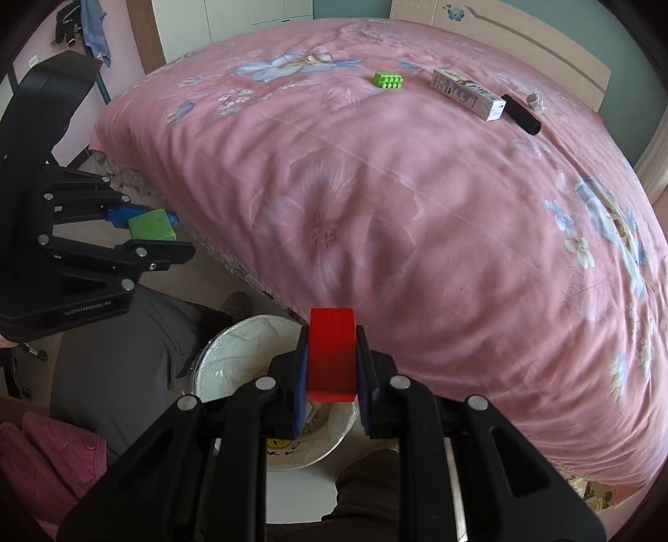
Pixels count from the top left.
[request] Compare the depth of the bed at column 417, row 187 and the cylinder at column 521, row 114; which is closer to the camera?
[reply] the bed
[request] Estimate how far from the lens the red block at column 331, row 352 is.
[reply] approximately 10.3cm
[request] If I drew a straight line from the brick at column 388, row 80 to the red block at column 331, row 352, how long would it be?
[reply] approximately 38.2cm
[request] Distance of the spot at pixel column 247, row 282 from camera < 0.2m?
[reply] no
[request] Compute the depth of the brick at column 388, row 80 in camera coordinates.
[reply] approximately 29.5cm
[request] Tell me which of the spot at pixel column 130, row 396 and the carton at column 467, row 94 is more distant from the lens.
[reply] the carton at column 467, row 94
